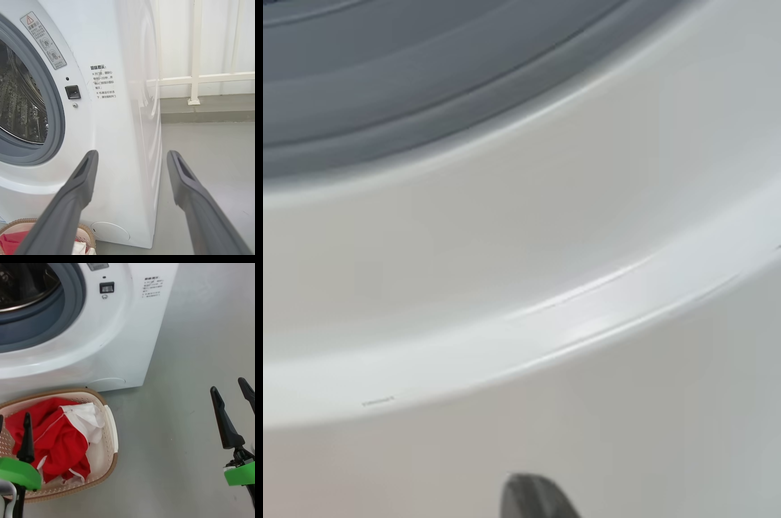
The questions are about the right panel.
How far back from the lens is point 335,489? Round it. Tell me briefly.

Roughly 29cm.

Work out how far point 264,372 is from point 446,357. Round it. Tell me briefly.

6cm or so.

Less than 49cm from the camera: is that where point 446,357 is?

yes

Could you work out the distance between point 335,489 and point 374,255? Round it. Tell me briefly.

~10cm

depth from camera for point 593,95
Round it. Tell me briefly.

Somewhere near 23cm.

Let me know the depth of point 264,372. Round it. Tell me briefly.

26cm or so.

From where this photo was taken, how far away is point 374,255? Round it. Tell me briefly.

Roughly 25cm.

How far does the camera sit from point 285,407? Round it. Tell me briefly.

26cm from the camera.

